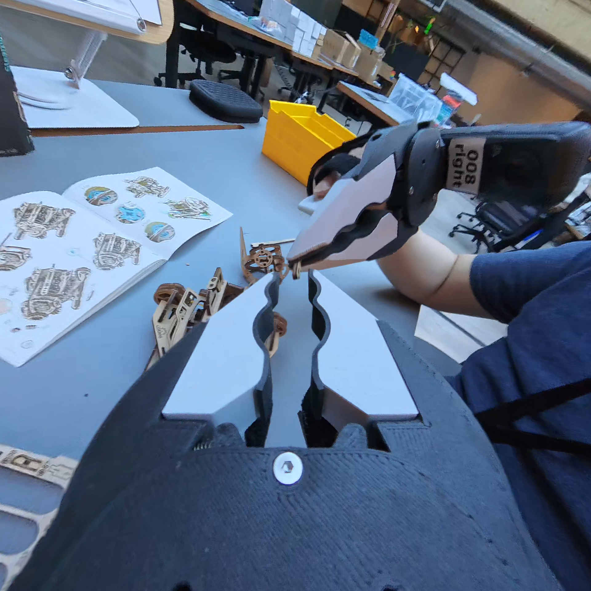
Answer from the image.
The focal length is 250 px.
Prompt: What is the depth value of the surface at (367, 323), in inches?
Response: approximately 3.7 inches

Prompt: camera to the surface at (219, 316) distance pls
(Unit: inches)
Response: approximately 3.8 inches

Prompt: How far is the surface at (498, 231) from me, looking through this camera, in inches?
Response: approximately 114.7 inches

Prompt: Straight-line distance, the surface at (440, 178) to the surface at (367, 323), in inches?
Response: approximately 7.3 inches

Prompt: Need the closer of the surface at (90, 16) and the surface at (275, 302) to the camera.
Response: the surface at (275, 302)

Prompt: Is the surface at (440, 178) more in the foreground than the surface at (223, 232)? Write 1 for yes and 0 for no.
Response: 1

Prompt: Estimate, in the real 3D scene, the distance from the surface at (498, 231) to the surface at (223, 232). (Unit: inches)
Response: approximately 142.7 inches

